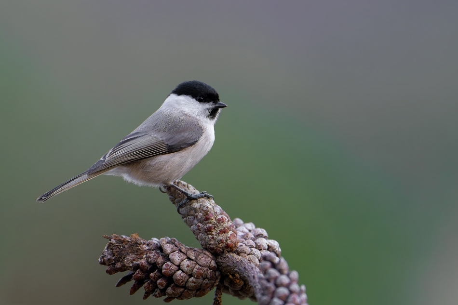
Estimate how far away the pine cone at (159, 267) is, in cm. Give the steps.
Edges: (98, 261), (220, 276)
Actual size: about 5.7 cm
Apparent size = sqrt((220 - 98)^2 + (276 - 261)^2) = 123 px
Focal length: about 7160 px
Distance from the camera = focal length * actual size / apparent size = 7160 * 5.7 / 123 = 331.8 cm
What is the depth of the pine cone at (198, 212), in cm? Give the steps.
Edges: (178, 180), (230, 251)
Actual size: about 4.7 cm
Apparent size = sqrt((230 - 178)^2 + (251 - 180)^2) = 88 px
Distance from the camera = focal length * actual size / apparent size = 7160 * 4.7 / 88 = 382.4 cm
